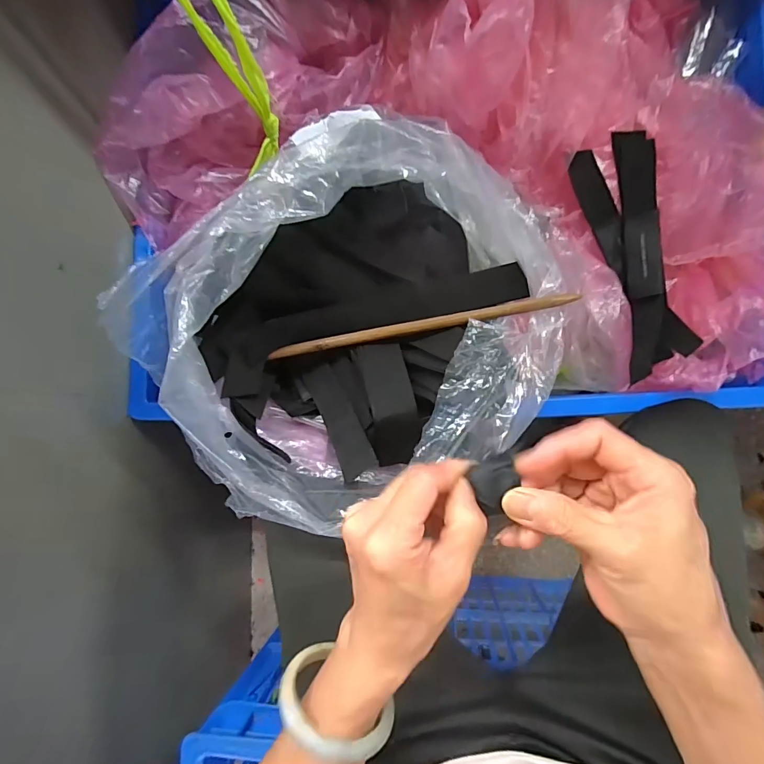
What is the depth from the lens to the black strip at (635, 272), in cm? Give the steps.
Edges: (632, 132), (650, 373)
Actual span across the line of sight ≈ 29.9 cm
Span in the image = sqrt((650 - 632)^2 + (373 - 132)^2) = 242 px
Focal length ≈ 420 px
Depth = focal length * actual span / span in the image = 420 * 29.9 / 242 = 51.9 cm
